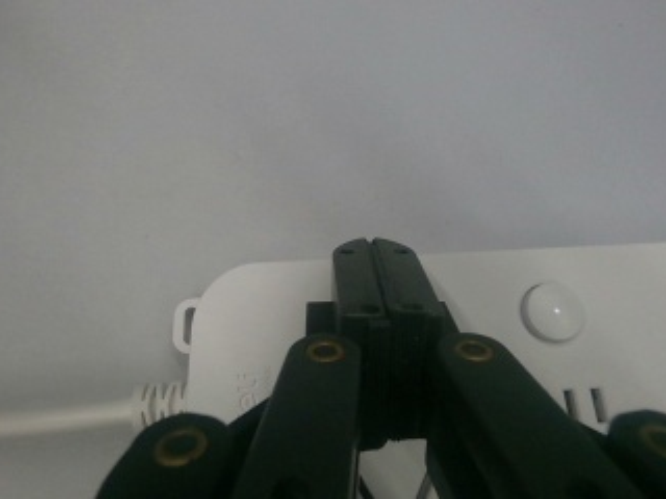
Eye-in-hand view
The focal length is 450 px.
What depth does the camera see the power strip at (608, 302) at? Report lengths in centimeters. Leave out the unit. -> 11.4
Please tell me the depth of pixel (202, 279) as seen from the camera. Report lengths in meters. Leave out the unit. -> 0.146
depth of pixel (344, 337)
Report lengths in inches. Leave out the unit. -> 2.9
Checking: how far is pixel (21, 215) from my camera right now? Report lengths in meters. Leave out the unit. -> 0.151
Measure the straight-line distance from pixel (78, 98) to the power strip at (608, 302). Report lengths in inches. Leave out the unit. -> 7.4
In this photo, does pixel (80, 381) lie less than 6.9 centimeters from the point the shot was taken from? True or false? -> false
